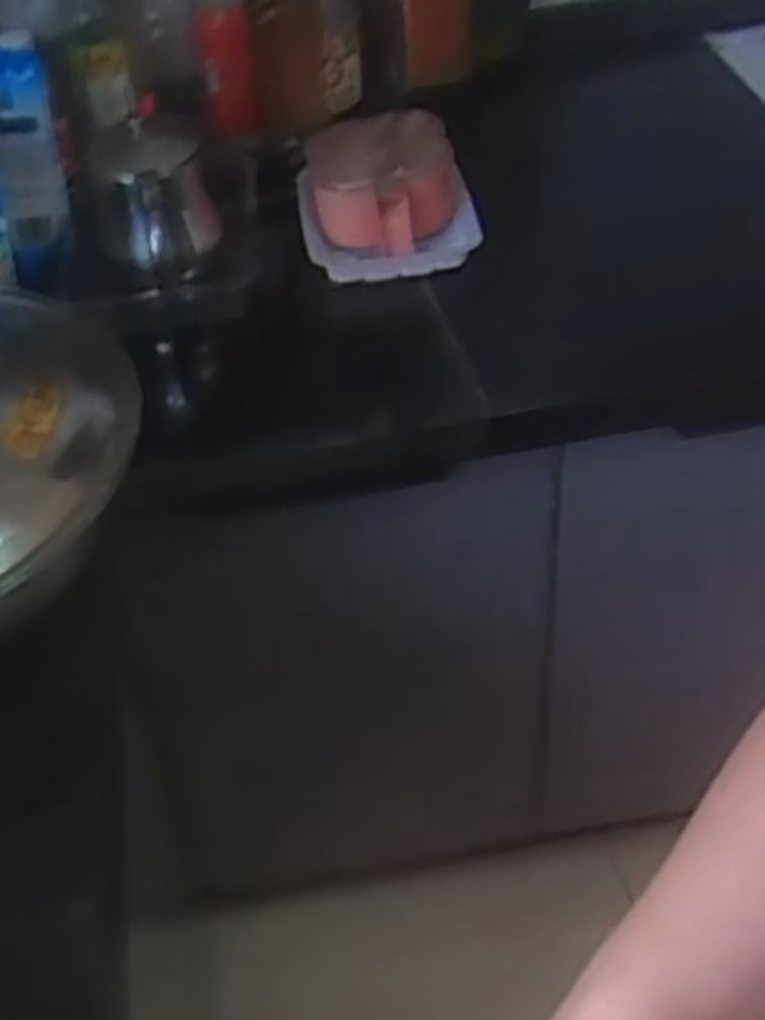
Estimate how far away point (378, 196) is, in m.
0.929
